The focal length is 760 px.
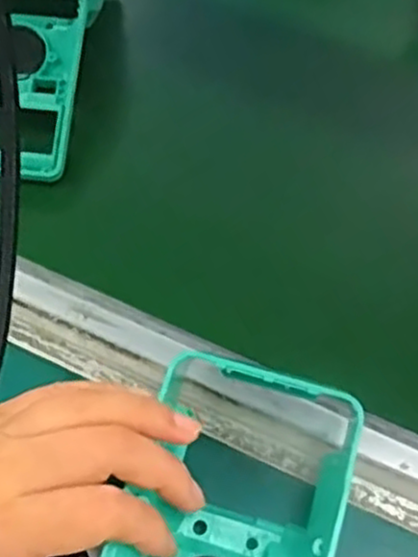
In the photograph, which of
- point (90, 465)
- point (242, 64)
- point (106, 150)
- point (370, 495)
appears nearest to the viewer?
point (90, 465)

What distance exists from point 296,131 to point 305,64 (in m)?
0.053

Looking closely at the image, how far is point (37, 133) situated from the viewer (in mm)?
430

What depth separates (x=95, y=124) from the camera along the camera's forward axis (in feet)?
1.430

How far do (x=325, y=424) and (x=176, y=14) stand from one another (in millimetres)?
291

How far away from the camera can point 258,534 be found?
0.306m

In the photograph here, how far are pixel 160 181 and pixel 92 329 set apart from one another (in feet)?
0.369

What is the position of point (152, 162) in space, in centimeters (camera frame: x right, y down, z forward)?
(-3.3, -6.6, 44.2)

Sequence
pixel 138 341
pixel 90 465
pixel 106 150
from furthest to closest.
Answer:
pixel 106 150
pixel 138 341
pixel 90 465

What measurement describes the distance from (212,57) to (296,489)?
0.921 ft

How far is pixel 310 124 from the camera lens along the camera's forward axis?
469 millimetres

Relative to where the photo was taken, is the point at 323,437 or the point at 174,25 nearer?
the point at 323,437

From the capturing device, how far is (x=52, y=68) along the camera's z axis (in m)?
0.442

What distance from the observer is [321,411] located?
349 millimetres

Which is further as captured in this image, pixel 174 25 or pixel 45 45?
pixel 174 25

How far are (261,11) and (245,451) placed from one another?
0.309 meters

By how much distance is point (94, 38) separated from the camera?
47.5 cm

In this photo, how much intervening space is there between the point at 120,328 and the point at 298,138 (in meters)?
0.173

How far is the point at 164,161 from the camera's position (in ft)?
1.458

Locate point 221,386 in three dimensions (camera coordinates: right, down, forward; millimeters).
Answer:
(6, 51, 352)

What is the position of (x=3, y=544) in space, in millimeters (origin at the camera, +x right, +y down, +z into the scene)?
(-67, 87, 242)

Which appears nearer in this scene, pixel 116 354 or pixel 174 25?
pixel 116 354

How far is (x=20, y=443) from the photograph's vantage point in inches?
10.34
